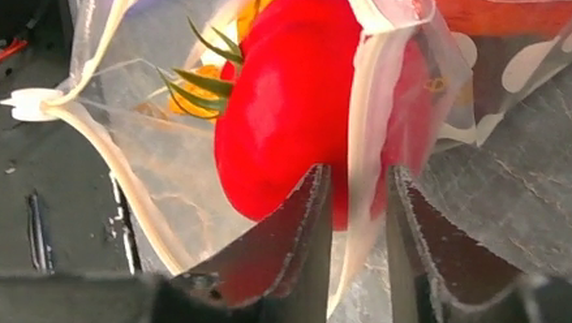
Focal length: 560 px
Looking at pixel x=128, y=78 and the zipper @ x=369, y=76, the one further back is pixel x=128, y=78.
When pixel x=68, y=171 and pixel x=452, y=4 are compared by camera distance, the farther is pixel x=68, y=171.
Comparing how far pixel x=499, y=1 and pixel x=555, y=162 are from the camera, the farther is pixel x=555, y=162.
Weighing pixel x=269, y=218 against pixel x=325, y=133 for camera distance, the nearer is pixel x=269, y=218.
